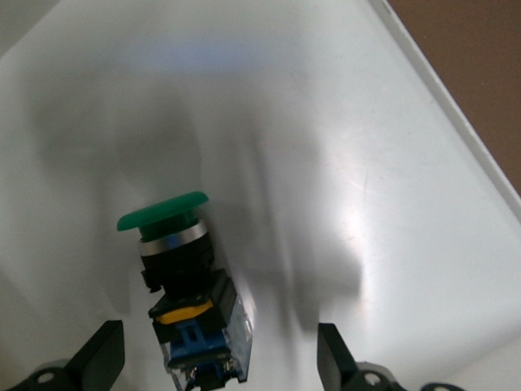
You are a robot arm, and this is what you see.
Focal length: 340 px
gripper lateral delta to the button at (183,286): 1.5 cm to the left.
